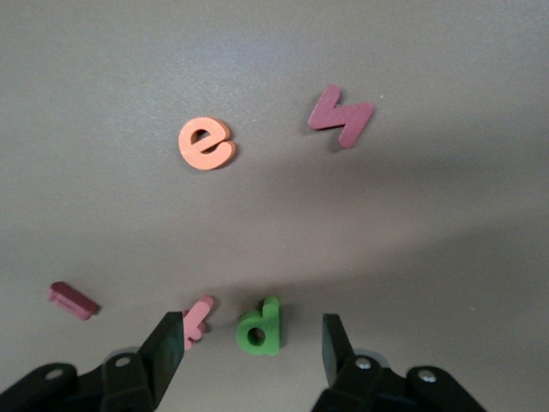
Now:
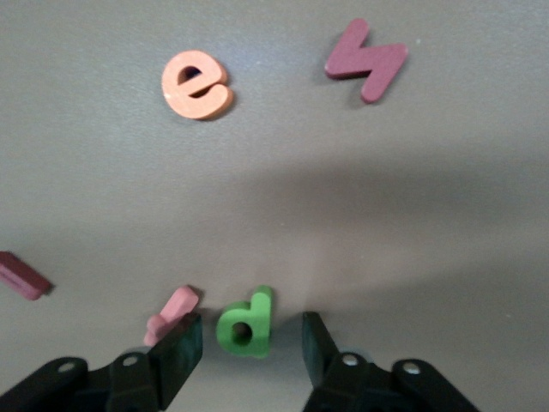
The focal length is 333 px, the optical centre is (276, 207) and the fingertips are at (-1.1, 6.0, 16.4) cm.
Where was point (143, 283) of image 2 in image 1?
[173, 299]
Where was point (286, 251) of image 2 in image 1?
[288, 268]
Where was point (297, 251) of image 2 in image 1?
[297, 267]
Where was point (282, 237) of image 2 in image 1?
[284, 257]
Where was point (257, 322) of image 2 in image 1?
[268, 327]
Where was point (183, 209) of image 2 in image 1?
[201, 240]
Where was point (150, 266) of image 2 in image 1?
[178, 285]
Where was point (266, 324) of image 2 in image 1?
[276, 327]
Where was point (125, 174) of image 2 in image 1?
[152, 214]
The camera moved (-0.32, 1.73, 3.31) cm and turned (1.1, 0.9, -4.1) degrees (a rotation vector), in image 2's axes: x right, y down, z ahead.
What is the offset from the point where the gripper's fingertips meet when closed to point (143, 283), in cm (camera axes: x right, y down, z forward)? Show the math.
Match in image 1: (173, 299)
Lens distortion: small
Without the rotation = (173, 299) rotated by (-1.1, -0.9, 4.1) degrees = (160, 299)
Disparity in x = 160 - 143 = 17 px
Pixels from centre = 160 - 276 = -116 px
Depth = (focal length * move right - pixels from centre * move ahead) / disparity = (333 * (-0.32) - (-116) * 3.31) / 17 = (-106.56 - (-383.96)) / 17 = 277.4 / 17 = 16.3 cm
Right of the camera = (x - centre x) * depth / focal length = (143 - 276) * 16.3 / 333 = -6.5 cm
Down from the camera = (y - centre y) * depth / focal length = (283 - 207) * 16.3 / 333 = 3.7 cm
Offset = (right, down, depth) - fingertips = (-6.5, 3.7, 16.3) - (-1.1, 6.0, 16.4) = (-5.4, -2.3, -0.1) cm
Between the fingers? no
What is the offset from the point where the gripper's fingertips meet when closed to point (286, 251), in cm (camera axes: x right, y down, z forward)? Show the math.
Match in image 1: (288, 268)
Lens distortion: small
Without the rotation = (288, 268) rotated by (-1.1, -0.9, 4.1) degrees = (278, 275)
Disparity in y = 275 - 251 = 24 px
Pixels from centre = 275 - 207 = 68 px
Depth = (focal length * move down - pixels from centre * move ahead) / disparity = (333 * 1.73 - 68 * 3.31) / 24 = (576.09 - 225.08) / 24 = 351.01 / 24 = 14.6 cm
Right of the camera = (x - centre x) * depth / focal length = (286 - 276) * 14.6 / 333 = 0.4 cm
Down from the camera = (y - centre y) * depth / focal length = (251 - 207) * 14.6 / 333 = 1.9 cm
Offset = (right, down, depth) - fingertips = (0.4, 1.9, 14.6) - (-1.1, 6.0, 16.4) = (1.5, -4.1, -1.8) cm
Between the fingers? no
